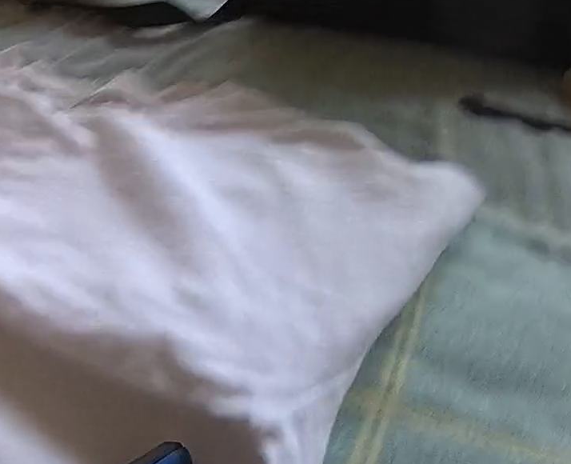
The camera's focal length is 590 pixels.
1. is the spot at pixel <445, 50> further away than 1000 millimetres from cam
No.
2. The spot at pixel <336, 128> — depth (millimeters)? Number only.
311
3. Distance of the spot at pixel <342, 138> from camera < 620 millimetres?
Yes.
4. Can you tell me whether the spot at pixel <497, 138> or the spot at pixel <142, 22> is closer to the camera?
spot at pixel <497, 138>
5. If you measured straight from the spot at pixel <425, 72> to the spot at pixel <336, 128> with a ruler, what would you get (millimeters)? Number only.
178
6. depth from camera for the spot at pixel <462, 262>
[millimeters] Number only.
247
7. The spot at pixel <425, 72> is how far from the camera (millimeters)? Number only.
451
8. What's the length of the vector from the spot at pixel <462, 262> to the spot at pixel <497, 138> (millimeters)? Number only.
154
